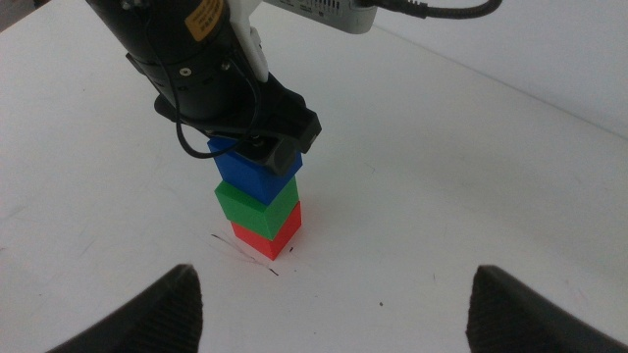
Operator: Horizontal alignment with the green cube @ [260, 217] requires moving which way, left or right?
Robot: left
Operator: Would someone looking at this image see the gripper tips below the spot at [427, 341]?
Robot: no
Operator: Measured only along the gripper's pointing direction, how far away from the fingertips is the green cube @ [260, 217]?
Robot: 24.2 cm
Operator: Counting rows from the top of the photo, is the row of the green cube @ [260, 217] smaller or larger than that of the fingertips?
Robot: smaller
